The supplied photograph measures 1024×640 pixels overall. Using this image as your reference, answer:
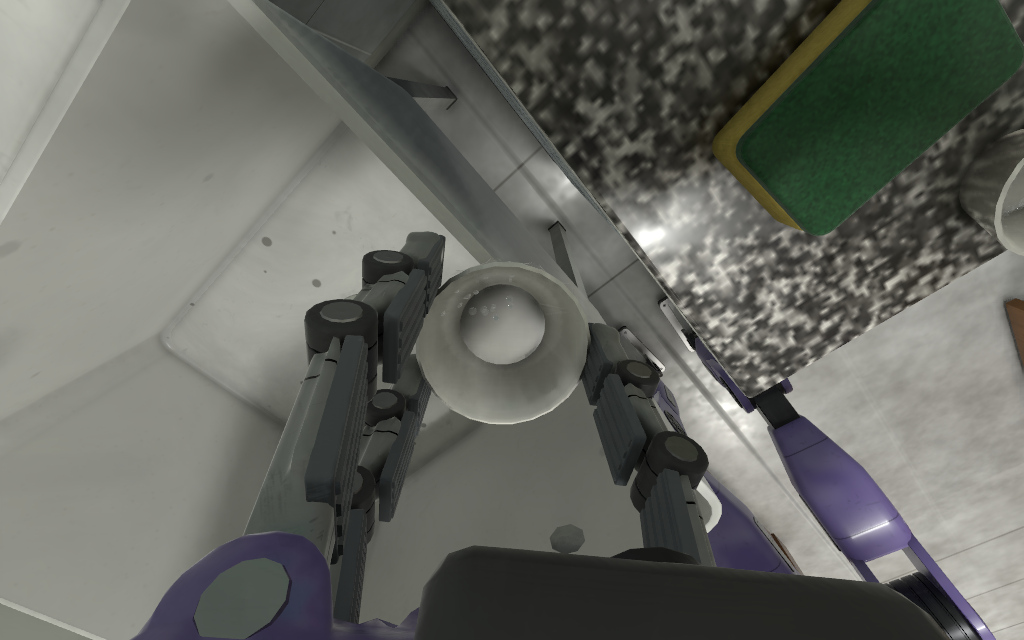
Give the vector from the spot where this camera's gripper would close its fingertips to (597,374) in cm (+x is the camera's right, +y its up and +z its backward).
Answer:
(3.1, -0.5, 0.7)

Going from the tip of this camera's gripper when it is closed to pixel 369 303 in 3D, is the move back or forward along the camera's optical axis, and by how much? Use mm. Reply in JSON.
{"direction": "back", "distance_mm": 56}

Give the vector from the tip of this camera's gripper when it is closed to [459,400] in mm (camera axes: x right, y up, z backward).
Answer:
(-21, -19, -13)

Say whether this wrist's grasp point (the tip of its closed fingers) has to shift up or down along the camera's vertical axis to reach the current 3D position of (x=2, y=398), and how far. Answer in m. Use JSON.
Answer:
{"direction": "down", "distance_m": 0.059}

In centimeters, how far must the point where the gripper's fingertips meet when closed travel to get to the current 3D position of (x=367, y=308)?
7.2

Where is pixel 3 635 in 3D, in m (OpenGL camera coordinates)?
(-0.530, -0.329, -0.424)

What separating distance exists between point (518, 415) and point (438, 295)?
60 millimetres

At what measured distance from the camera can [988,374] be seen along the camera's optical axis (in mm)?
1314

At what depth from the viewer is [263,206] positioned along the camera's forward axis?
50.0cm

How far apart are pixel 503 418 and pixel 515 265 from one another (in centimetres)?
6.4

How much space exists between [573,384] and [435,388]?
0.055 m

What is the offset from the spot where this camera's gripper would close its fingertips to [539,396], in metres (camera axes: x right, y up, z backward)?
(0.012, -0.018, -0.017)

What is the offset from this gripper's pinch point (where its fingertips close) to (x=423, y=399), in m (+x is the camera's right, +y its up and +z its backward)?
(-0.034, -0.017, -0.006)

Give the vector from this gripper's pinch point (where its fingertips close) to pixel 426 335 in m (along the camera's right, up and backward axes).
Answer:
(-0.033, 0.008, -0.004)

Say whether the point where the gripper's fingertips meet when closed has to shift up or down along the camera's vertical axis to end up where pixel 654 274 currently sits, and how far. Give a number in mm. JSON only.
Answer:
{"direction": "up", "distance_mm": 41}

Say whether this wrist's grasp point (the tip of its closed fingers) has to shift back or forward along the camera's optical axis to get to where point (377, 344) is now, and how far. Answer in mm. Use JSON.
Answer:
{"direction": "back", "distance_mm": 60}

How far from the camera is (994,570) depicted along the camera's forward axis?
5.871 ft

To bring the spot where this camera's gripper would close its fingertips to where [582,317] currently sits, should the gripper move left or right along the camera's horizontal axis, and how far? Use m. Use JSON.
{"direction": "right", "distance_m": 0.027}

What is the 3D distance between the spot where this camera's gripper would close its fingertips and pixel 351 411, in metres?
0.091

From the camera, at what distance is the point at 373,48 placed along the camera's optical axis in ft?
2.645
